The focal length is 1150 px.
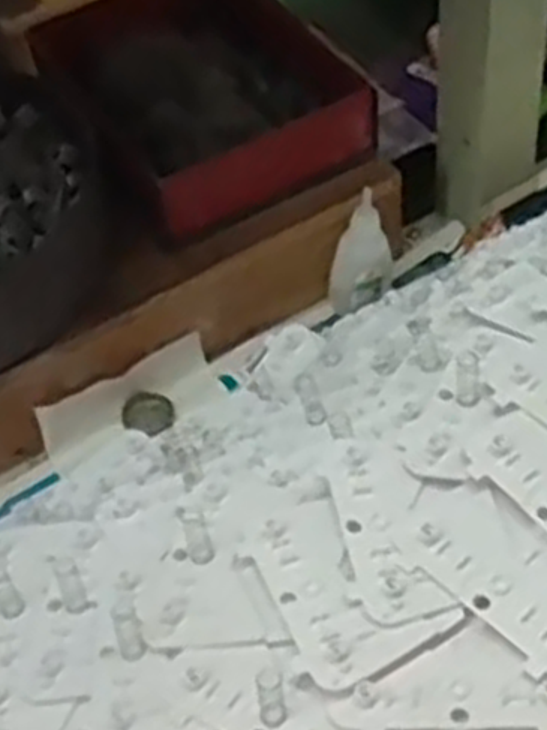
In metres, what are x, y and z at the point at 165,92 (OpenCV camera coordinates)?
(-0.059, -0.148, 0.629)

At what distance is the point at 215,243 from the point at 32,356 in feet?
0.379

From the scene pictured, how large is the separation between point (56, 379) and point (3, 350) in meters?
0.032

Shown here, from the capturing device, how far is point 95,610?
1.410ft

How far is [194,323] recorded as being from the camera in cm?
61.7

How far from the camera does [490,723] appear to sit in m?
0.373

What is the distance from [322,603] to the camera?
0.404 metres

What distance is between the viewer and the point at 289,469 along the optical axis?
46.6cm

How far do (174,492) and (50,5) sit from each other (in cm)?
46.9

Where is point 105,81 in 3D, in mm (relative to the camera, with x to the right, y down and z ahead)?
(-93, -157, 643)

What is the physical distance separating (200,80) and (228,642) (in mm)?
337

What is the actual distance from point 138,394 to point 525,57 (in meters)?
0.269

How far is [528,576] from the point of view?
400 mm

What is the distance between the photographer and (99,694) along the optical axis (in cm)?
40.1

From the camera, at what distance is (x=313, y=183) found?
624 mm

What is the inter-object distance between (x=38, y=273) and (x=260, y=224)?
123 mm

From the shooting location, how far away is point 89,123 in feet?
2.082

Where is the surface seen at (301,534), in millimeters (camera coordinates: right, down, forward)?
(11, 63, 427)
